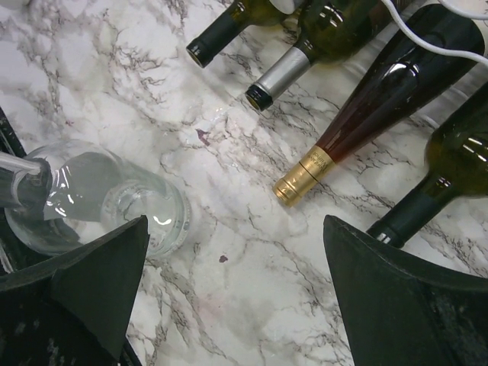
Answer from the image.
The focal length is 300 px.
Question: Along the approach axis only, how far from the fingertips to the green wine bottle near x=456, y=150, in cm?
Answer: 9.6 cm

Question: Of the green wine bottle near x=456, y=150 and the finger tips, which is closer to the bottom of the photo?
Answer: The finger tips

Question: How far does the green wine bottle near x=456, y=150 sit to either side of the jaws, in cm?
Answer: Right: 17.9 cm

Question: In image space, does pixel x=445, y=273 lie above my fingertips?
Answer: No

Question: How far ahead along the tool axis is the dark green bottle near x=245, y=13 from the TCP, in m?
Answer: 0.271 m

